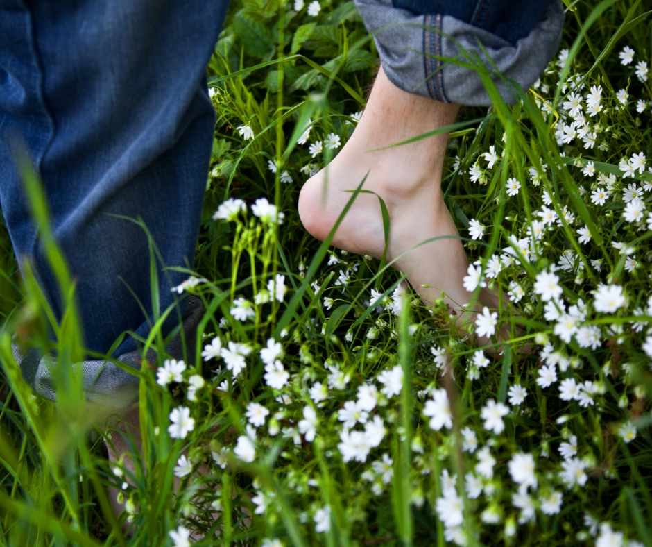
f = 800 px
Please, the length of the white flower at (x=439, y=410) (cm)? -> 3.0 cm
